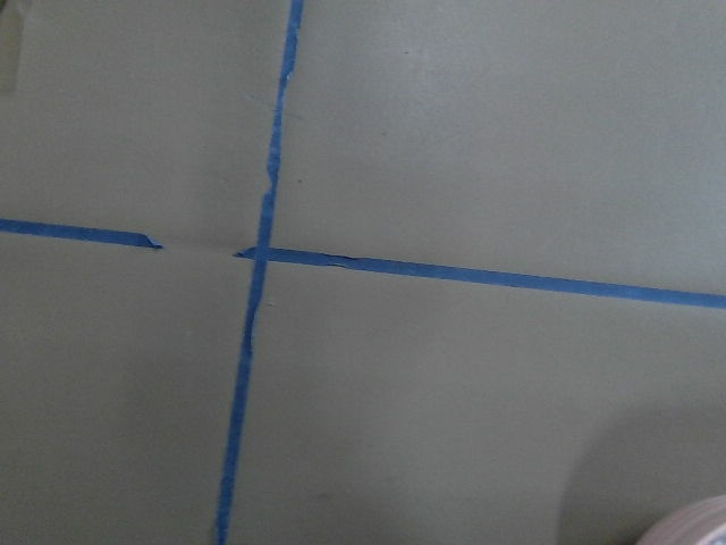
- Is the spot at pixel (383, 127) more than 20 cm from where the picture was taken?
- yep
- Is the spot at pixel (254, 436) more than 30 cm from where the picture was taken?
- yep
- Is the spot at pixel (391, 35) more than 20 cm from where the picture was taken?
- yep
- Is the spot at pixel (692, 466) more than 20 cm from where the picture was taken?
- yep
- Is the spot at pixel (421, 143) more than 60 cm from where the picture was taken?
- nope
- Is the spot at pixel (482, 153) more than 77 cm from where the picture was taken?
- nope
